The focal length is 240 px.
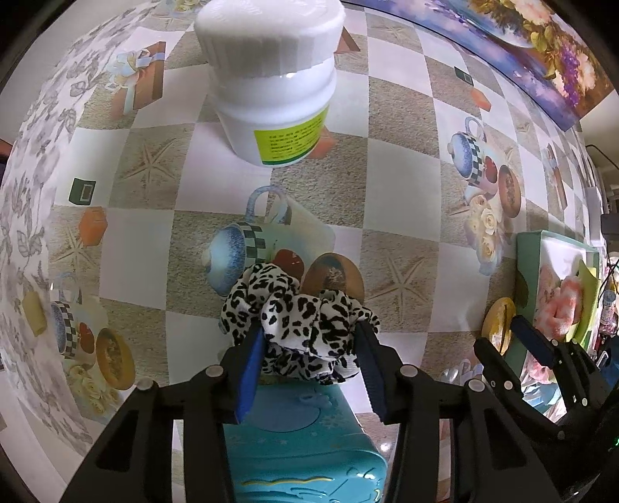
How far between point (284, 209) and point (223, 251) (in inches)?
1.80

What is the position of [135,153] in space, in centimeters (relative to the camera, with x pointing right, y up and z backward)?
(-13.0, 8.4, -12.8)

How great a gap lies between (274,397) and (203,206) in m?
0.123

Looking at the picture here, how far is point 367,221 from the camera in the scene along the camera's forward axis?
14.7 cm

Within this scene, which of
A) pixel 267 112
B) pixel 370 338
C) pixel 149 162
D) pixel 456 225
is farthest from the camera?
pixel 456 225

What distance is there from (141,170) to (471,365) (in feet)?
1.014

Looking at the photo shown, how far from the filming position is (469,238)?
155 millimetres

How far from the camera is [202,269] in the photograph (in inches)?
5.44

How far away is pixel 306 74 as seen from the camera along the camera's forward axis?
0.061m

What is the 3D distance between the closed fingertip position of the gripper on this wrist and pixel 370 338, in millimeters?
43

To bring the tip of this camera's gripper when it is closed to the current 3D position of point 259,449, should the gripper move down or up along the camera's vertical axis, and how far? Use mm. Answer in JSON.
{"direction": "down", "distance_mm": 39}

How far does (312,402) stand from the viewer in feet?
0.367

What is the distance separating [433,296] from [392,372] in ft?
0.323

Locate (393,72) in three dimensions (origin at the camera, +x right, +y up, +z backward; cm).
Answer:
(7.4, 16.8, -14.6)

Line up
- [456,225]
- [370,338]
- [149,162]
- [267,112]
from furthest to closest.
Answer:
[456,225]
[149,162]
[370,338]
[267,112]

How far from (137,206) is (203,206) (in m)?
0.053

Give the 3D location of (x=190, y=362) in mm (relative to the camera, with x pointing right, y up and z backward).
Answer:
(-80, -65, -137)

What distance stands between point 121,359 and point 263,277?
0.135m

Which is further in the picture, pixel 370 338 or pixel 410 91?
pixel 410 91

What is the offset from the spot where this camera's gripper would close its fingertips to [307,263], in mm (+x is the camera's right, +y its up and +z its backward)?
(0, 36, -14)

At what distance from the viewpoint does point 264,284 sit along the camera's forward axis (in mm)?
123

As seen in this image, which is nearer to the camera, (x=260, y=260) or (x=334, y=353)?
(x=334, y=353)

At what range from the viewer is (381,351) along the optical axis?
0.088m

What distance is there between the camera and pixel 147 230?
5.21 inches

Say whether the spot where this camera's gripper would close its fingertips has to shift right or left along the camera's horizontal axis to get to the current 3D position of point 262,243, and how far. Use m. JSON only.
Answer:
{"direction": "left", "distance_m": 0.028}

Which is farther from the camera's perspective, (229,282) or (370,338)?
(229,282)

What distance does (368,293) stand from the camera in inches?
5.85
